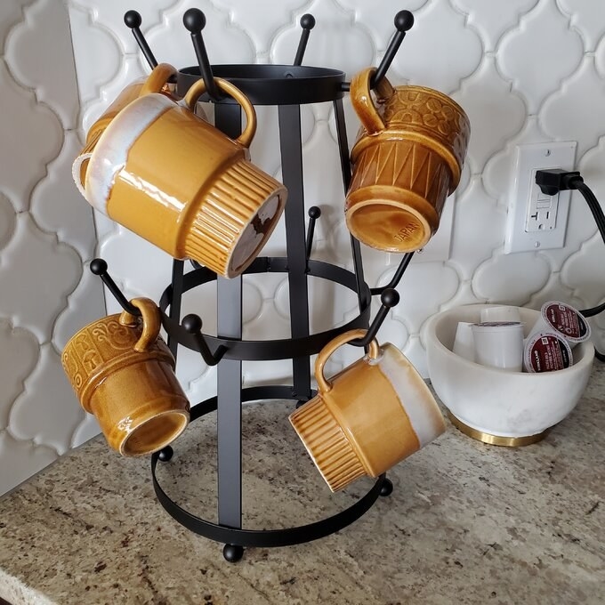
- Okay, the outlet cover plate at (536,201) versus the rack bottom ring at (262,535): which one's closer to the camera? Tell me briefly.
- The closer one is the rack bottom ring.
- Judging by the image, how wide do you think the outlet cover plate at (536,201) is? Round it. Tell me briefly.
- Close to 6 cm.
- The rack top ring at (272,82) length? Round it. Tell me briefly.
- Probably 12 cm.
